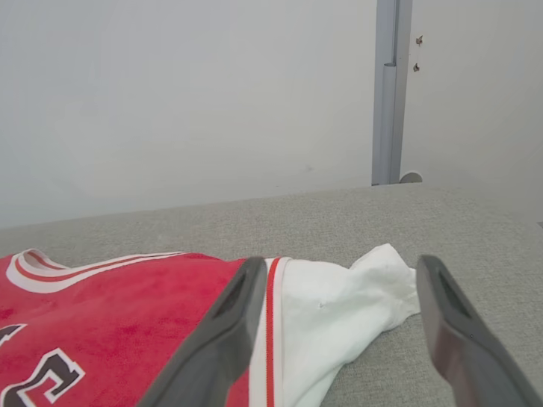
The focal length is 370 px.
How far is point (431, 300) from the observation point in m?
0.086

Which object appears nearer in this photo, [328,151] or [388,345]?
[388,345]

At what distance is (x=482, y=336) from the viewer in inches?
2.79

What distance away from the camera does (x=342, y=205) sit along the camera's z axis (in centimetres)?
36.9

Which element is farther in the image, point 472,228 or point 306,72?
point 306,72

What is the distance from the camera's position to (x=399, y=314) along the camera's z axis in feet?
0.757

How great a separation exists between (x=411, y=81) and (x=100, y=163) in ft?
1.461

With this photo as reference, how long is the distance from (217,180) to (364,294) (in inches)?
13.91

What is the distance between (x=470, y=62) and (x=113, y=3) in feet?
1.563

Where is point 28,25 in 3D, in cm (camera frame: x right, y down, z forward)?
(-25.7, -18.9, 42.6)

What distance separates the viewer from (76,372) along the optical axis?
0.185 metres

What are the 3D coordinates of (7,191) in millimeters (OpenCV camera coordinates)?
(-331, -15, 515)

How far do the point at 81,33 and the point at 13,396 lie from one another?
0.384 meters

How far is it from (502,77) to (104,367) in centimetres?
62.1

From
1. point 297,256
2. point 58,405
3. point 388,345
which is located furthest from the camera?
point 297,256

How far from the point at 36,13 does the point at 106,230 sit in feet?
0.807

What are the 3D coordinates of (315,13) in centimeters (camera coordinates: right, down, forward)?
(5.3, -23.0, 44.0)

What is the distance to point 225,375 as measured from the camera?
82mm

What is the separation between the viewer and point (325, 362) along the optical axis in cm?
19.9

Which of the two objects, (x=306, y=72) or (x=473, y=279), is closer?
(x=473, y=279)

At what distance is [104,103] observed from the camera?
1.548 feet

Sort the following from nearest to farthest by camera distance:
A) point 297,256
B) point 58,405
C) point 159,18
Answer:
point 58,405 → point 297,256 → point 159,18

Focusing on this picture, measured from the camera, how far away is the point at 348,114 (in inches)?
19.80
